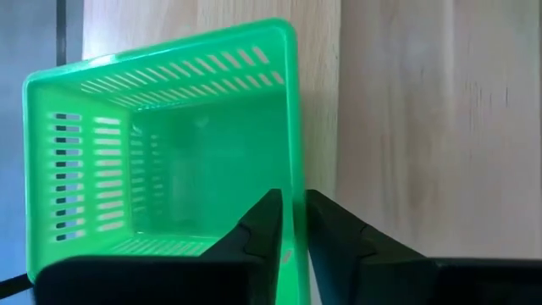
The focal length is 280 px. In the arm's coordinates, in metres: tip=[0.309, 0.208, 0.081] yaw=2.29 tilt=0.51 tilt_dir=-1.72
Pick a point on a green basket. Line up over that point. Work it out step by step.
Green basket: at (163, 130)
Going straight down, the gripper lands at: (332, 186)
Offset right in the image ≈ -0.105 m
Offset up in the image ≈ 0.038 m
Image right, in the arm's axes = (cos(yaw), sin(yaw)) = (cos(2.29), sin(2.29)) = (-0.659, 0.752)
Image up, in the arm's axes = (-sin(yaw), cos(yaw)) = (-0.752, -0.659)
Move = offset right × image right + offset up × image up = -0.105 × (-0.659, 0.752) + 0.038 × (-0.752, -0.659) = (0.041, -0.104) m
Target = tip + move = (0.309, 0.208) + (0.041, -0.104) = (0.350, 0.104) m
Distance to move = √(0.041² + (-0.104)²) = 0.112 m
Lined up before the move (within 0.02 m)? 0.112 ≥ 0.02, so no
